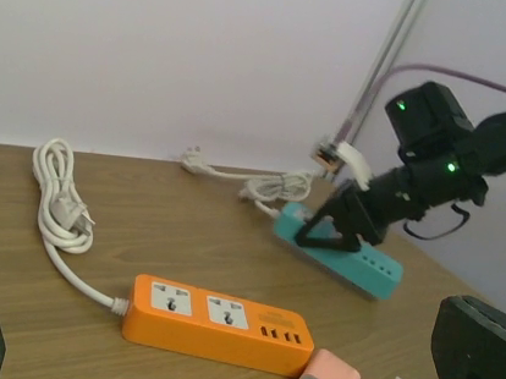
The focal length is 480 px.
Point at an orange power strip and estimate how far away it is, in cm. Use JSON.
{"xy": [172, 317], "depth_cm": 37.0}
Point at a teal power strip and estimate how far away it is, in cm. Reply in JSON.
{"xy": [374, 272], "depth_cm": 56.2}
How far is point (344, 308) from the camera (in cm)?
54.0
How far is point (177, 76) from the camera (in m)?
0.71
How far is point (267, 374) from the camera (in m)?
0.40
